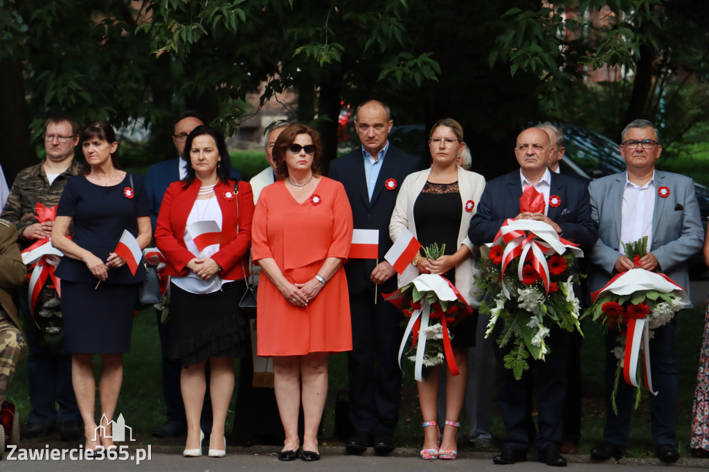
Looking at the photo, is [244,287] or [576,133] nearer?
[244,287]

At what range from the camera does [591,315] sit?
1338 cm

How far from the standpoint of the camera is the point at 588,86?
1412 inches

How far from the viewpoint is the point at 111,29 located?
17219 mm

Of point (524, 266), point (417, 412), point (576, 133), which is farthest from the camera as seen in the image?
point (576, 133)

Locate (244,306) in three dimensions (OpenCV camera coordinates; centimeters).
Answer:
(-73, 47, 1352)

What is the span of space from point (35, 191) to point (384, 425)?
3.11 meters

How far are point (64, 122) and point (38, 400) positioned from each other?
2073 millimetres

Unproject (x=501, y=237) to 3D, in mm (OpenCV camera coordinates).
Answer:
(914, 6, 12562)

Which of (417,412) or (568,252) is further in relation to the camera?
(417,412)

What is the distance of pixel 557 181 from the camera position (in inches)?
524

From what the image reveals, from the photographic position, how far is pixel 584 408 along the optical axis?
16.9 m

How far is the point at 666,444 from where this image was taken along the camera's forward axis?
42.4 feet

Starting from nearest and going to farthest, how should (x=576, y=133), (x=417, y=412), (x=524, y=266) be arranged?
(x=524, y=266)
(x=417, y=412)
(x=576, y=133)

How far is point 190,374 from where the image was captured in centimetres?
1362

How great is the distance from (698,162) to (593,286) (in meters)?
31.4

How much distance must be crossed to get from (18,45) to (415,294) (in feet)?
15.5

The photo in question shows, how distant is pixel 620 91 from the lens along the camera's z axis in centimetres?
3756

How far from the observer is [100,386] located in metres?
13.9

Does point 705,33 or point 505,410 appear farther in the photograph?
point 705,33

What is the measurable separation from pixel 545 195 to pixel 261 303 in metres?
2.00

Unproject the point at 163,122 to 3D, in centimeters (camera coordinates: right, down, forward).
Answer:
(-160, -96, 1700)

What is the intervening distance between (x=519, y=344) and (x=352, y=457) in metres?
1.47
